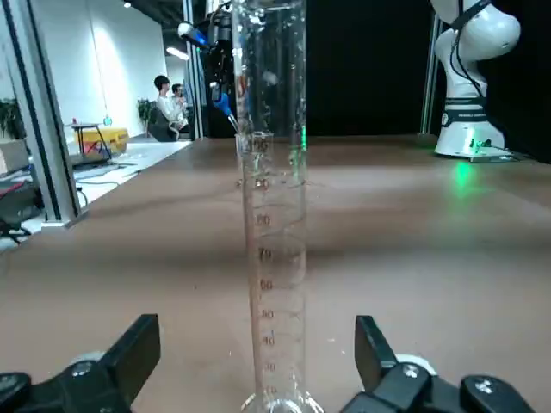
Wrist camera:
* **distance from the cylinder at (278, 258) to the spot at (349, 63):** 1.685 meters.
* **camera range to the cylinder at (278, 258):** 0.154 meters.
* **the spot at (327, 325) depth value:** 0.307 meters.
